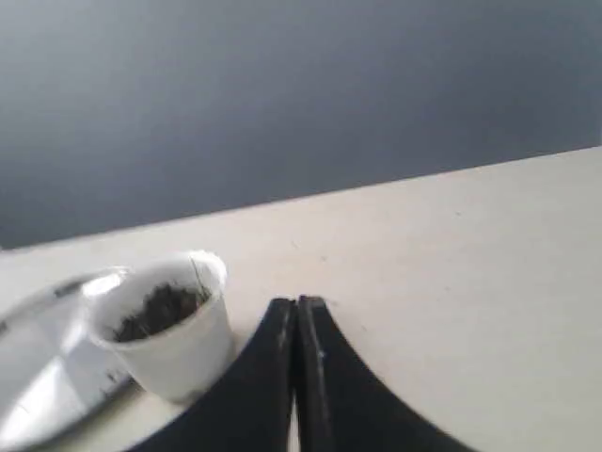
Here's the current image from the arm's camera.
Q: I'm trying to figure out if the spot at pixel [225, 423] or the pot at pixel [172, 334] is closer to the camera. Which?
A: the spot at pixel [225, 423]
